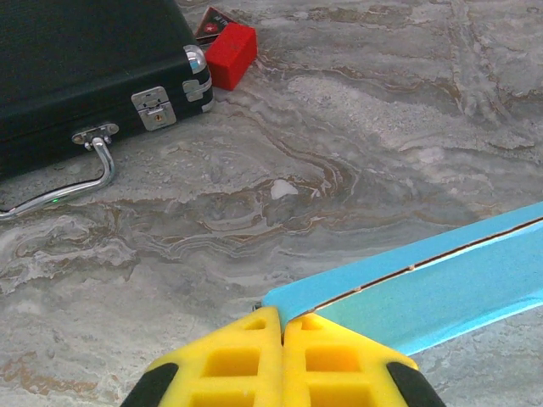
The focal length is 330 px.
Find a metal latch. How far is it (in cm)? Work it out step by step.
Position in the image: (153, 106)
Opposite edges: (147, 90), (160, 127)
Size in the image = √((160 − 147)² + (127 − 90)²) = 39 px
True size ≈ 3.3 cm
Depth = focal length × true size / size in the image = 330 × 3.3 / 39 = 27.9 cm
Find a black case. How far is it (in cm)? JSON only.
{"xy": [110, 69], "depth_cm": 24.9}
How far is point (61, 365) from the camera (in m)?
0.213
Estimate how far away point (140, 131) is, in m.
0.287
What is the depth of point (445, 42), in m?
0.356
